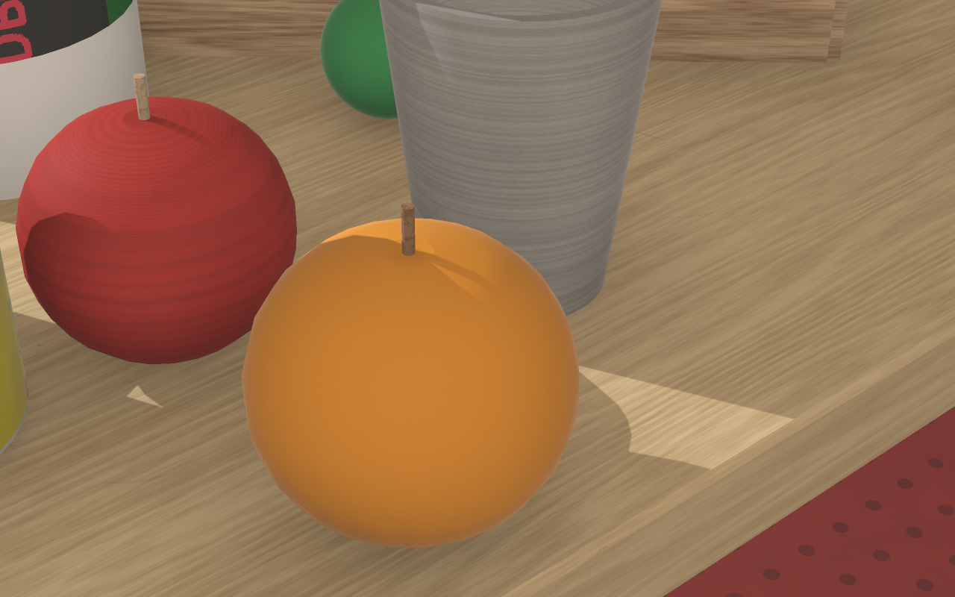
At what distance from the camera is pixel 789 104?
0.475m

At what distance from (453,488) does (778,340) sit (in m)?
0.121

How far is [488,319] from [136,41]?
201 millimetres

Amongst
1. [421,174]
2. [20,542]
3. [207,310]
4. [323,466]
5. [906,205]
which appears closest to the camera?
[323,466]

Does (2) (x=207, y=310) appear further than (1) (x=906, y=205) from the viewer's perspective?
No

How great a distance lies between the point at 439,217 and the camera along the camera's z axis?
0.369 metres

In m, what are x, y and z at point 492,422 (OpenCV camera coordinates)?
(0.003, 0.022, 0.284)

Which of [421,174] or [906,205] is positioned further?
[906,205]

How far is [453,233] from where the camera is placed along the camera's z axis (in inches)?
11.94

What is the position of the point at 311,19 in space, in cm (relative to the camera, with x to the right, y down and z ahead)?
(-5.2, -8.8, 49.2)

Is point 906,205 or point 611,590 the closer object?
point 611,590

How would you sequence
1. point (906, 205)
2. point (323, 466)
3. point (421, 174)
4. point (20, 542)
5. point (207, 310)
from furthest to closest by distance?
point (906, 205) > point (421, 174) > point (207, 310) > point (20, 542) > point (323, 466)

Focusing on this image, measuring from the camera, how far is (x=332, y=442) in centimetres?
28.4

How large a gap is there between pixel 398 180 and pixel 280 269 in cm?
9.0

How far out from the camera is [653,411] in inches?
13.94

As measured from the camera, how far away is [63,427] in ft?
1.143

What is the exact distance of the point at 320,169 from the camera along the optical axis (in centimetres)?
44.2

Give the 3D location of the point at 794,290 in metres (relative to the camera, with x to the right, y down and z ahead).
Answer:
(0.080, -0.002, 0.394)

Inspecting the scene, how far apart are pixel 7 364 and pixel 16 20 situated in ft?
0.367

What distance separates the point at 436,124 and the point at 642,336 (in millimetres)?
74

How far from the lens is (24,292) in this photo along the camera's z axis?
39.1 centimetres

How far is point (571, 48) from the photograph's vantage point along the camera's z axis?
13.03 inches
